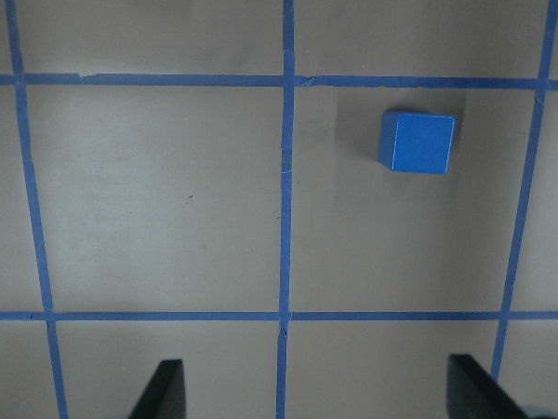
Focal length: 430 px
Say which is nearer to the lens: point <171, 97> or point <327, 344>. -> point <171, 97>
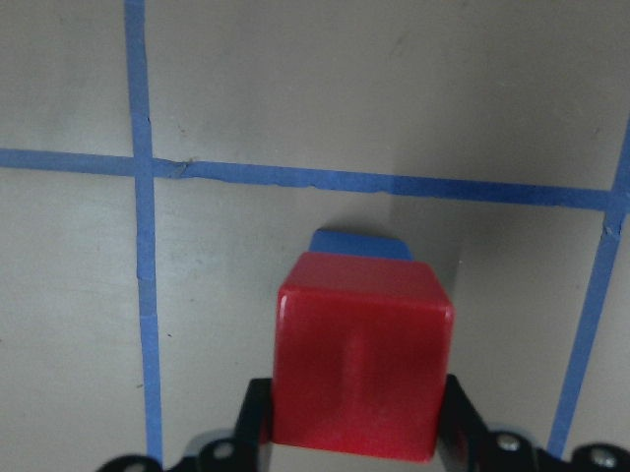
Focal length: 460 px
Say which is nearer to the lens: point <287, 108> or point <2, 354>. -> point <287, 108>
